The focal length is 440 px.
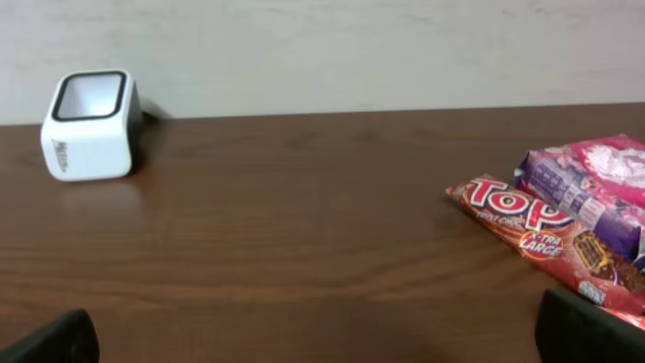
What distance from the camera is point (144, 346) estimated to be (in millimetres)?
284

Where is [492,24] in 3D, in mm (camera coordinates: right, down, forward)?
(218, -202, 569)

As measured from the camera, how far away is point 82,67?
0.564 meters

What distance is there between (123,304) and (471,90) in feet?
1.679

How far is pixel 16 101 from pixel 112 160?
25.2cm

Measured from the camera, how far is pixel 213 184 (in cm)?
45.7

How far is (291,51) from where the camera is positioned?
1.870 feet

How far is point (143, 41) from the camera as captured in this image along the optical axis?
1.806ft

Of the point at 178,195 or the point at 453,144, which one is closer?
the point at 178,195

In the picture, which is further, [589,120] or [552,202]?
[589,120]

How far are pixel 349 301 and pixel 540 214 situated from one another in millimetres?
170

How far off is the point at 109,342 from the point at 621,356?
0.980 feet

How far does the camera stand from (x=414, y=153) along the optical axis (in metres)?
0.514

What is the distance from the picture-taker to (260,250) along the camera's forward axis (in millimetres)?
367

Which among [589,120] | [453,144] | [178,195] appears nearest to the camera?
[178,195]

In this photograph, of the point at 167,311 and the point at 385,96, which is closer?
the point at 167,311

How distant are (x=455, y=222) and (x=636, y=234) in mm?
133

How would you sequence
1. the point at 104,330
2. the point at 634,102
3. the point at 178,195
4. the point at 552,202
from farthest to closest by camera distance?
the point at 634,102 → the point at 178,195 → the point at 552,202 → the point at 104,330

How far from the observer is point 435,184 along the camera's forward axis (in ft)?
1.494

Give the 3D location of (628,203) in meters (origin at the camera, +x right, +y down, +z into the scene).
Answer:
(0.225, 0.016, 0.329)

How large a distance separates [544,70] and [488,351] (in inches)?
18.09

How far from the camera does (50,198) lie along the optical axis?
17.09 inches

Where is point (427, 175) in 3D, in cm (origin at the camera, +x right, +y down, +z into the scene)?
(11.2, -0.7, 47.1)
